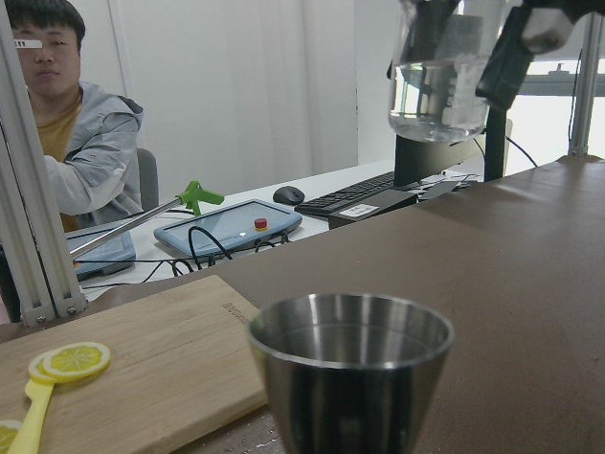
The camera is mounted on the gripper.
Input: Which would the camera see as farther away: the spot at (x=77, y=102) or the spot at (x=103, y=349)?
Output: the spot at (x=77, y=102)
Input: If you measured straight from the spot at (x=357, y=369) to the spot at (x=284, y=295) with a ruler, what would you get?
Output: 0.44m
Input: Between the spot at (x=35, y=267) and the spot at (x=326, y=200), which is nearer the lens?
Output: the spot at (x=35, y=267)
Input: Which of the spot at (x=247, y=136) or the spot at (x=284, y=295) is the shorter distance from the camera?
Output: the spot at (x=284, y=295)
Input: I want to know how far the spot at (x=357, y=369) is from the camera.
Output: 0.13m
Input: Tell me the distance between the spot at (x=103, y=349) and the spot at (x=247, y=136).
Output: 2.47m
